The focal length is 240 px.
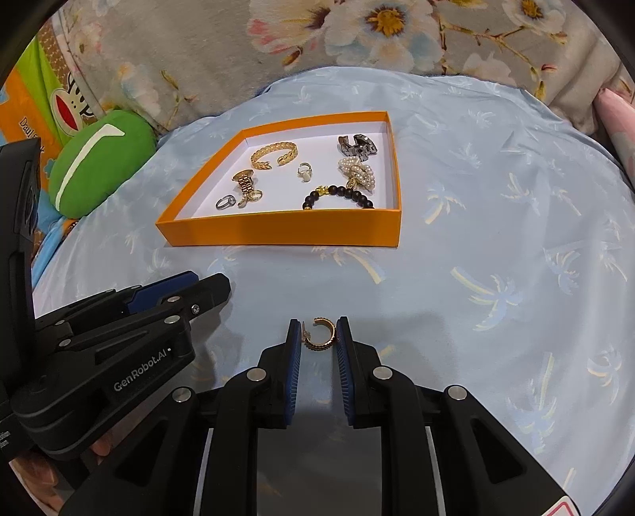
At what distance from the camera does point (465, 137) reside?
0.238 metres

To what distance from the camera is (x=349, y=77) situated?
341mm

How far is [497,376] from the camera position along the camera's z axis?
9.1cm

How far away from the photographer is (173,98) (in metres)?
0.410

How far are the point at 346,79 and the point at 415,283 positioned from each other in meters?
0.398

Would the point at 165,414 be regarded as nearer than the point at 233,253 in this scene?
Yes

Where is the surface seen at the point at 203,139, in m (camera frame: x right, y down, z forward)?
(-0.215, -0.238, 0.376)

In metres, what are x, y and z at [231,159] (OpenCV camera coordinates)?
(-0.117, -0.143, 0.290)

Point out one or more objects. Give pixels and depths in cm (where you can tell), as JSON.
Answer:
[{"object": "gold hoop earring", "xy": [320, 335]}, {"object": "orange box", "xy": [278, 232], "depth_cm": 16.7}]

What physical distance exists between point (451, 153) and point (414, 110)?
0.112 meters

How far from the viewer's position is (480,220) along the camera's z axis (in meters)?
0.158

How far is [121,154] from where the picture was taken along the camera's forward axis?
406 millimetres

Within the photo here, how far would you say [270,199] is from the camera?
22.2 cm

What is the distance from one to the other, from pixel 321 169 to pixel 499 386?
0.238m

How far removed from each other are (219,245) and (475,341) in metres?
0.194

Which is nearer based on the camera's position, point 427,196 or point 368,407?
point 368,407

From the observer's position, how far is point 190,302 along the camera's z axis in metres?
0.115

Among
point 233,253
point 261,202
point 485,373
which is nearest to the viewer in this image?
point 485,373
